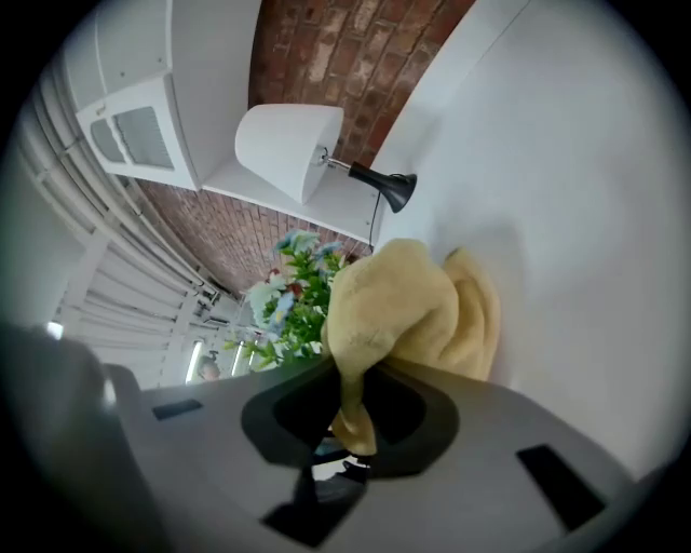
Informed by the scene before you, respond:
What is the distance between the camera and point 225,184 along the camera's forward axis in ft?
1.107

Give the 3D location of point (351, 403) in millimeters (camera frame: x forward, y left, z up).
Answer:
(95, 0, -87)

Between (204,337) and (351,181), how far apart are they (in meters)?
4.270

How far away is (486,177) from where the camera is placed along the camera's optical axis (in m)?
0.139

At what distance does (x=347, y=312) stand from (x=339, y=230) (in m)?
0.340

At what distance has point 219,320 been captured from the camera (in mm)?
2942

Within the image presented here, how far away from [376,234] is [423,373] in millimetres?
398

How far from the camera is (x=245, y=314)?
100.55 inches

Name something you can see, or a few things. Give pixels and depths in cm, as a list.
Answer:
- yellow cloth (408,307): 9.5 cm

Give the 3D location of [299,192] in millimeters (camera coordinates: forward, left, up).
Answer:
(281, 96, 157)

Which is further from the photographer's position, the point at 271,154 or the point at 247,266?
the point at 247,266

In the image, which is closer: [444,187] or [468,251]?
[468,251]

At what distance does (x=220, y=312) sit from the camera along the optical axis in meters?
2.884

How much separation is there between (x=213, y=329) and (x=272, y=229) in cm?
380.1

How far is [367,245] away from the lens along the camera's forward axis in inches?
37.78

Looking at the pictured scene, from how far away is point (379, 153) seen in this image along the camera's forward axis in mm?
409

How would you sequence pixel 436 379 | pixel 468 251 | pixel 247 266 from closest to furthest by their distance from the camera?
pixel 436 379, pixel 468 251, pixel 247 266

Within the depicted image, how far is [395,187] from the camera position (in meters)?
0.320
